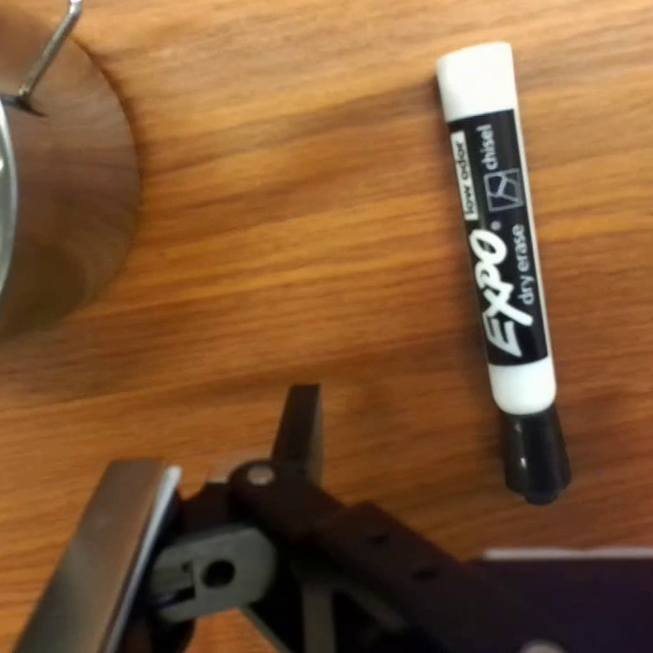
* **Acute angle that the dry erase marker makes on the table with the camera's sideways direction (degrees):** 78
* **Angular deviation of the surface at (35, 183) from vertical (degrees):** 7
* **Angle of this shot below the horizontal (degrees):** 74
